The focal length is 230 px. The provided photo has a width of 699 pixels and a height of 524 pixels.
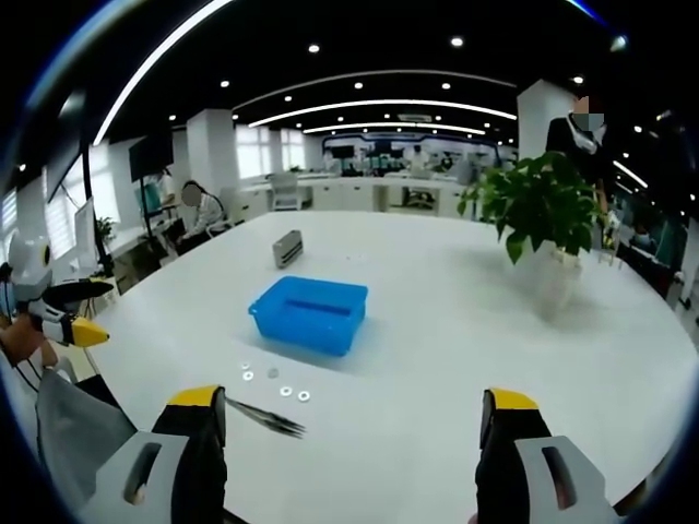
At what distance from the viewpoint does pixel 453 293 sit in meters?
0.454

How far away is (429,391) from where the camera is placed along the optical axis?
25.9cm

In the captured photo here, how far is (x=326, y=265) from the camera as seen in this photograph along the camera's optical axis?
0.585 metres

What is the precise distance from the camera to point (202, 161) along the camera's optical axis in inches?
119.82

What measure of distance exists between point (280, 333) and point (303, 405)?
126mm

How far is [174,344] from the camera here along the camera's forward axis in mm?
327

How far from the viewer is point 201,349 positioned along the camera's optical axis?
32.2 centimetres

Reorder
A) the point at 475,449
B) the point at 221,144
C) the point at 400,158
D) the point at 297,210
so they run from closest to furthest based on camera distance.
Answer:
the point at 475,449 → the point at 297,210 → the point at 221,144 → the point at 400,158

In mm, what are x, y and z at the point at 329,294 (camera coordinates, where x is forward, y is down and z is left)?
(412, 25, 40)

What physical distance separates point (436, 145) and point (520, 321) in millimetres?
5551

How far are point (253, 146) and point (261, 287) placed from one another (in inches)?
230.03

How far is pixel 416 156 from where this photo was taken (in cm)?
454.7

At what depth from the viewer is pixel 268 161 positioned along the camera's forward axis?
5.110 m

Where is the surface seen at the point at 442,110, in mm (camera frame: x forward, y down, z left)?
(3928, -3867, -2067)

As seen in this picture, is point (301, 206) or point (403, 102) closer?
point (301, 206)

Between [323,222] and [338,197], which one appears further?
[338,197]

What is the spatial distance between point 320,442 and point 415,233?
745 millimetres
